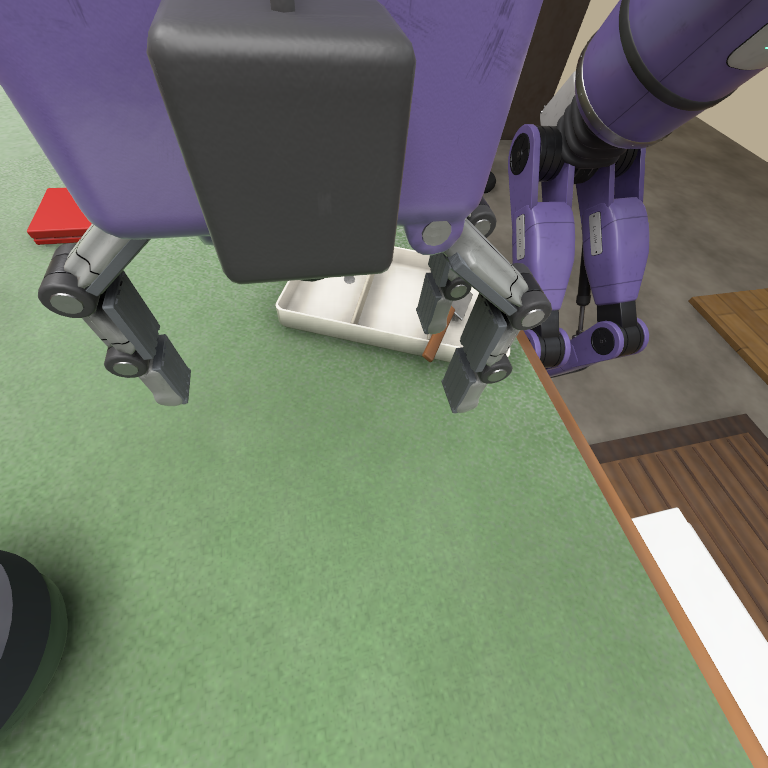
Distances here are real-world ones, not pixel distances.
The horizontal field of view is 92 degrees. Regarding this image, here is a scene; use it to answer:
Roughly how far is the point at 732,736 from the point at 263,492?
1.245 ft

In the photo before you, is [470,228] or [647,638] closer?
[470,228]

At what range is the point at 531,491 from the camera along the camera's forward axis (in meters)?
0.338

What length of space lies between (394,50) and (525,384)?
39.6cm

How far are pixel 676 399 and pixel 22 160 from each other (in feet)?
6.213

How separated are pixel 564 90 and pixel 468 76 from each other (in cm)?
95.7

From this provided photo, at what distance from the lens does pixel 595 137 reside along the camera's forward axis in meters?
0.700

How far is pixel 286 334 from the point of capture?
1.372 ft

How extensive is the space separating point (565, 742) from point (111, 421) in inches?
17.18

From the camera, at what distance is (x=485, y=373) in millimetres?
159

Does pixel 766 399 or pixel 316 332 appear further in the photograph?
pixel 766 399

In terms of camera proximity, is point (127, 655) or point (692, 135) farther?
point (692, 135)

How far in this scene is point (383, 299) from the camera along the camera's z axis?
18.07 inches

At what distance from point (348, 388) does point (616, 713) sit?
1.067ft

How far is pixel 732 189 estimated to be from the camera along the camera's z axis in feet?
7.880

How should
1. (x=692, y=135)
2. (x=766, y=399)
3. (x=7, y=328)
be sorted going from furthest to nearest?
1. (x=692, y=135)
2. (x=766, y=399)
3. (x=7, y=328)

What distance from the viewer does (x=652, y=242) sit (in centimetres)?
197.1

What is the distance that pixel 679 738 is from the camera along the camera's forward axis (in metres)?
0.249

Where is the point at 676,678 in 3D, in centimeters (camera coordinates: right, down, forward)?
(21.3, 21.5, 26.8)

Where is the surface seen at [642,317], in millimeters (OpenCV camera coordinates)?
(1144, -294, 1627)

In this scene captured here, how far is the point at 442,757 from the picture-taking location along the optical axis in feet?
0.769

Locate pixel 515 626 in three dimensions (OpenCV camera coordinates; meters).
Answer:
(0.099, 0.183, 0.278)

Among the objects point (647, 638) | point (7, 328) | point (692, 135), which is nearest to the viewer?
point (647, 638)
